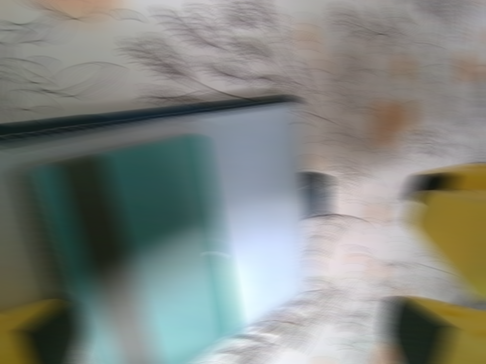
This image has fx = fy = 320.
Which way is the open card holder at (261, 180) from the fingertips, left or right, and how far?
0.013 m to the right
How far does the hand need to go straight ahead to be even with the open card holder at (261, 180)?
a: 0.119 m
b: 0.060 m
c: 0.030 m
b: 0.060 m
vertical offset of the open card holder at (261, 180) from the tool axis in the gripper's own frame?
0.017 m up
